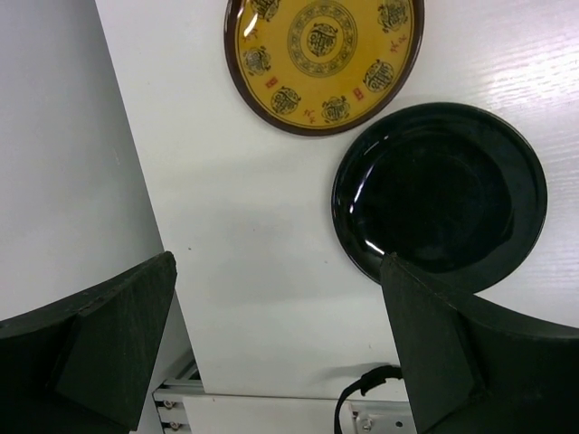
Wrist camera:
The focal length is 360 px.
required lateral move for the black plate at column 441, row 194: Right.
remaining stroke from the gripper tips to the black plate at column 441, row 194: 104 mm.
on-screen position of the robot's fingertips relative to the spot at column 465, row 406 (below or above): Above.
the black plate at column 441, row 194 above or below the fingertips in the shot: Above.
